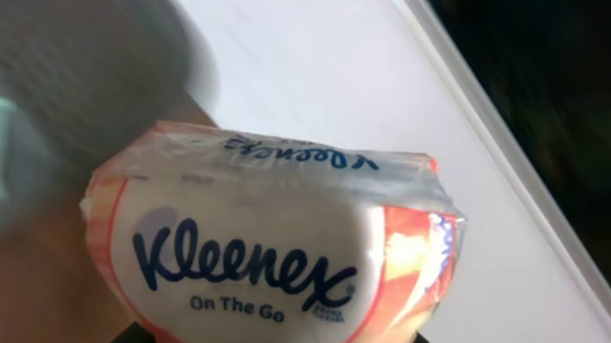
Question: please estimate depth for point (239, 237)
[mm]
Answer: 63 mm

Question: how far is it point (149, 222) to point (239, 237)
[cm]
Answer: 1.5 cm

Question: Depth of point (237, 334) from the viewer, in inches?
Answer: 2.5 in

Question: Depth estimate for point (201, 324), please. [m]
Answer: 0.065 m

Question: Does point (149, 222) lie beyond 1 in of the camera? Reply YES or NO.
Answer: YES

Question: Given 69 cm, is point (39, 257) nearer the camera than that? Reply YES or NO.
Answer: YES

